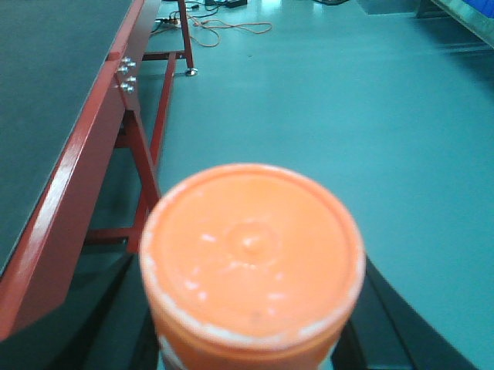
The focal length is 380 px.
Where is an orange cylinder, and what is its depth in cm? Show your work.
Position in the image: (252, 258)
Endpoints: (141, 267), (364, 267)
Apparent size = 364 - 141 = 223 px
Real size: about 4.9 cm
Distance = focal length * real size / apparent size = 380 * 4.9 / 223 = 8.3 cm
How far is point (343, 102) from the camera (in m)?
2.084
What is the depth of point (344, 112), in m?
2.020
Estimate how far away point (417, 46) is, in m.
2.539
